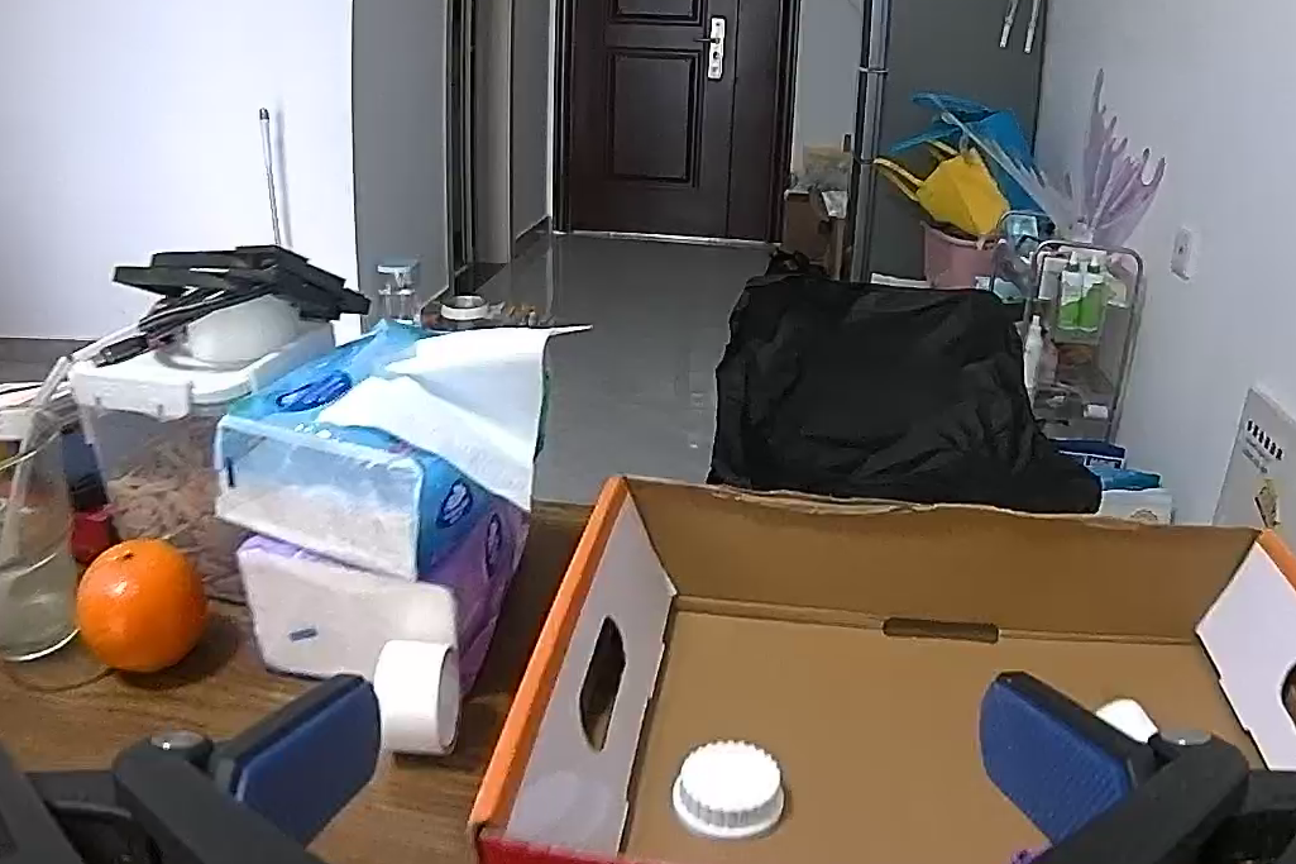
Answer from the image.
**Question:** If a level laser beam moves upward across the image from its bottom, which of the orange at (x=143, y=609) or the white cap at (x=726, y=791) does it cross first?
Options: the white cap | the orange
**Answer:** the white cap

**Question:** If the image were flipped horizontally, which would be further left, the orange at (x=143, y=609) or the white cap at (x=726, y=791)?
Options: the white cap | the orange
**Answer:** the white cap

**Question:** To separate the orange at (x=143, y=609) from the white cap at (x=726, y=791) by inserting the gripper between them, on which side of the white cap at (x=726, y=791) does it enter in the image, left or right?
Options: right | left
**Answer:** left

